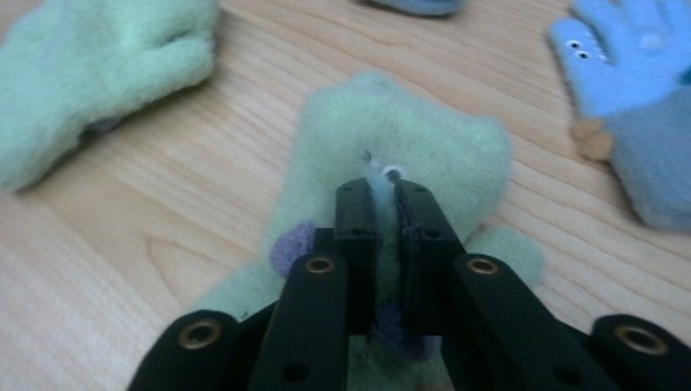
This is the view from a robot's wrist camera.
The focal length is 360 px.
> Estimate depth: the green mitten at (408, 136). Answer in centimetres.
Approx. 9.6 cm.
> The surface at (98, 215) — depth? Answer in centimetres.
Approx. 12.1 cm.
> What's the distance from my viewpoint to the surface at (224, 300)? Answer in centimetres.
Approx. 9.6 cm.
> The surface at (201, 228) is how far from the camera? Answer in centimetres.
Approx. 12.0 cm.
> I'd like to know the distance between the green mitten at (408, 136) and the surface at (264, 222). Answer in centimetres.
Approx. 5.7 cm.
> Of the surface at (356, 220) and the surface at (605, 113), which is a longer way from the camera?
The surface at (605, 113).
